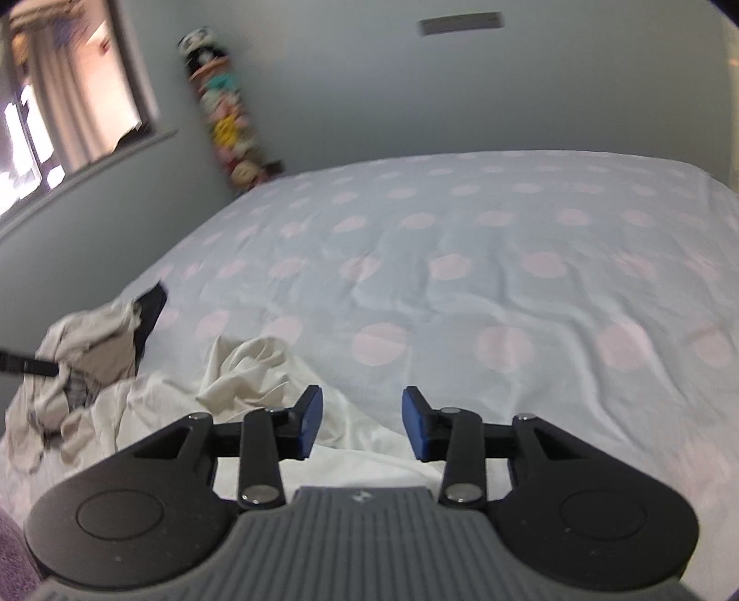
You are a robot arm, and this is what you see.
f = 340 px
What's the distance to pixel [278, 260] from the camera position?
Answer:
~68.3 centimeters
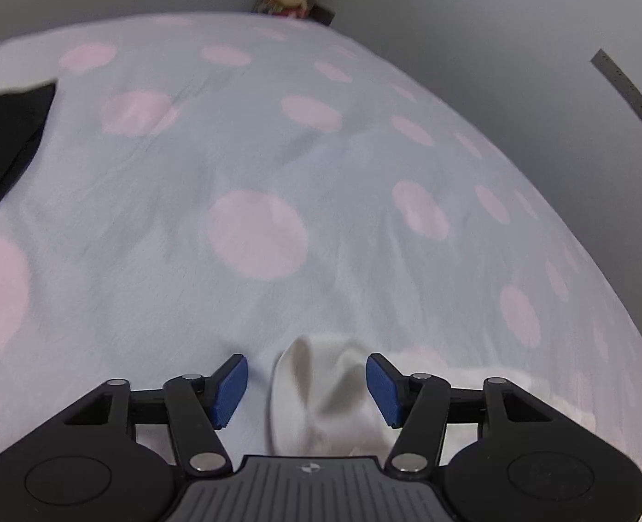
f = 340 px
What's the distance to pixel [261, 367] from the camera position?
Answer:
~15.3 centimeters
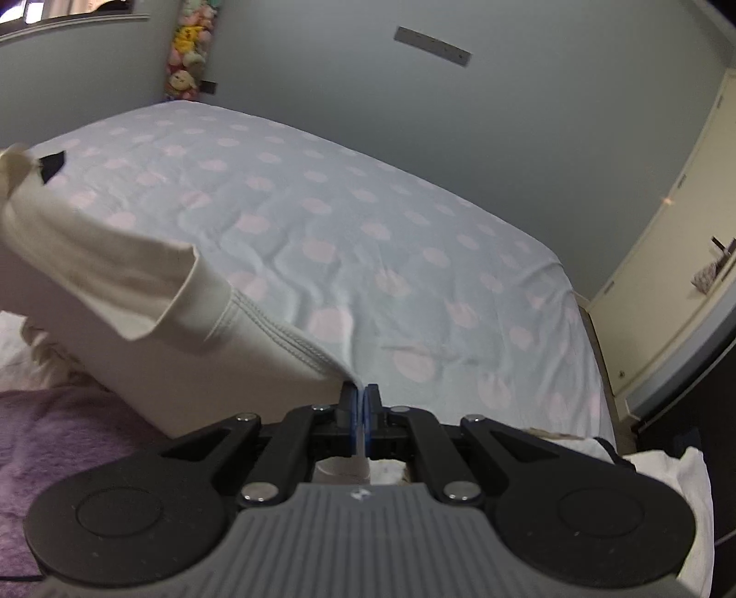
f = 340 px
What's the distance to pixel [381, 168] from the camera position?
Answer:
~107.3 centimeters
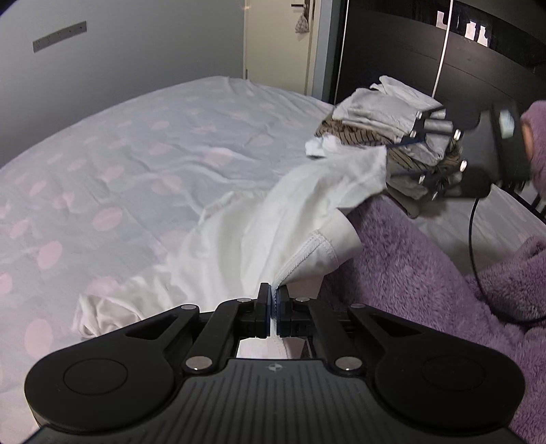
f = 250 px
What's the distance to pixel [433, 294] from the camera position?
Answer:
~20.1 centimeters
